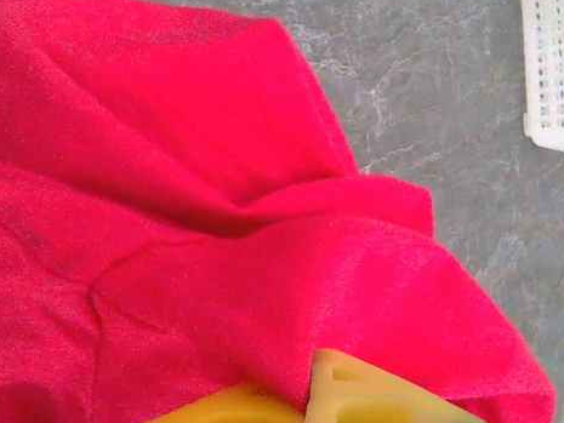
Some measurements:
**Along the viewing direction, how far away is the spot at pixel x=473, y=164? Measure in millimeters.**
343 millimeters

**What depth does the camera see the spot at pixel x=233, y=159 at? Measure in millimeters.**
162 millimeters

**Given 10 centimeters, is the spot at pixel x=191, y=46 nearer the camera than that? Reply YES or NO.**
NO

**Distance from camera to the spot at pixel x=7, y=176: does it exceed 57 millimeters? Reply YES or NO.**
YES

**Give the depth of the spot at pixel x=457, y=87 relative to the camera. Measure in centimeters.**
32.6 centimeters

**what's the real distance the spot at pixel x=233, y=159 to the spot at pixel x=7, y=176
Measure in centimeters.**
6.8 centimeters

